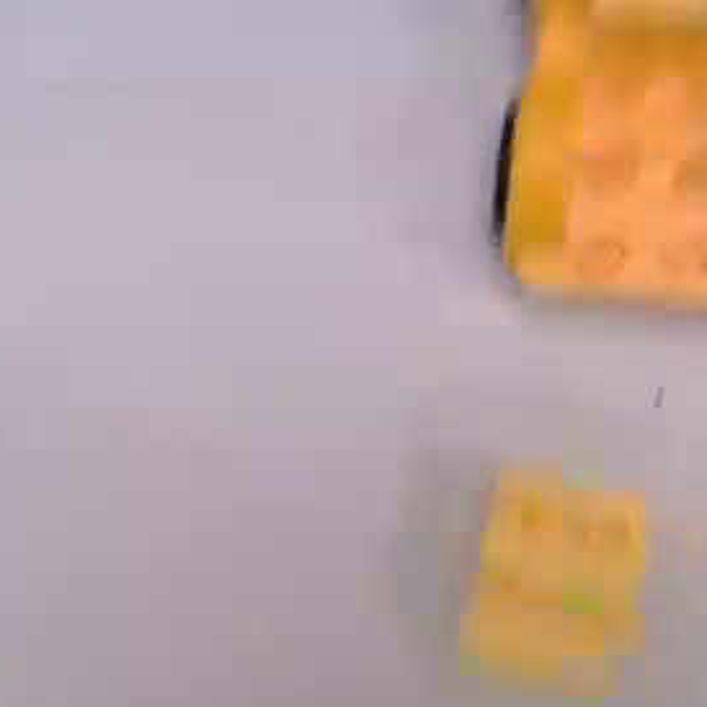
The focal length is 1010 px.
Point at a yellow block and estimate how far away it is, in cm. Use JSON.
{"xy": [553, 581], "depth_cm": 20.8}
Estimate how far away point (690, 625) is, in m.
0.213
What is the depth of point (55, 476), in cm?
23.3
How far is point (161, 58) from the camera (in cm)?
21.5
